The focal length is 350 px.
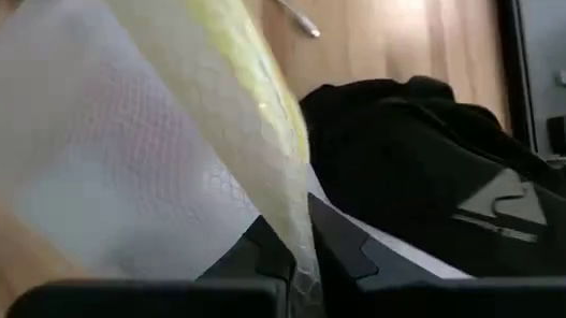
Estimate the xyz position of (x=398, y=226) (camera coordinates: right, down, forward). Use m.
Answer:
(0.083, 0.048, 0.254)

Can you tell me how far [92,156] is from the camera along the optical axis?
0.20m

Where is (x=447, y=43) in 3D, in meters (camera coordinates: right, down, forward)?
(0.192, -0.135, 0.410)

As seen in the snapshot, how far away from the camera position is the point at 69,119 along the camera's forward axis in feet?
0.64

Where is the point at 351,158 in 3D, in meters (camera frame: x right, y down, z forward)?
(0.050, 0.000, 0.259)

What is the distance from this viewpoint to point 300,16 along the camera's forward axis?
326mm

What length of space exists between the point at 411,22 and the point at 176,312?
16.61 inches

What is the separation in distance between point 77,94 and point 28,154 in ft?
0.14

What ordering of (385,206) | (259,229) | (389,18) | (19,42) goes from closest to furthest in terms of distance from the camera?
1. (259,229)
2. (19,42)
3. (385,206)
4. (389,18)

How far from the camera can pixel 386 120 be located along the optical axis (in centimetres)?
26.5

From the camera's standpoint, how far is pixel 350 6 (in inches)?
13.96

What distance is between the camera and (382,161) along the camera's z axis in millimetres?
256

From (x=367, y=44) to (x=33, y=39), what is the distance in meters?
0.29

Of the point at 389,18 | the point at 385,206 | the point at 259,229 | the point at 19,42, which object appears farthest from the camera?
the point at 389,18

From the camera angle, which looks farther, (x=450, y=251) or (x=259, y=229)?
(x=450, y=251)

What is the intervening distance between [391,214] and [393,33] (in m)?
0.22

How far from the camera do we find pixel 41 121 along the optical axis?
193 mm

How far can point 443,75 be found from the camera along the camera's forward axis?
0.40 m

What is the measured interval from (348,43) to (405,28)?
0.08m

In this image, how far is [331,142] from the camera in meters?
0.26

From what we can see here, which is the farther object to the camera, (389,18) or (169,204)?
(389,18)

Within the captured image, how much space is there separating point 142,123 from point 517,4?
489 mm

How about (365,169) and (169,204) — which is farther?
(365,169)
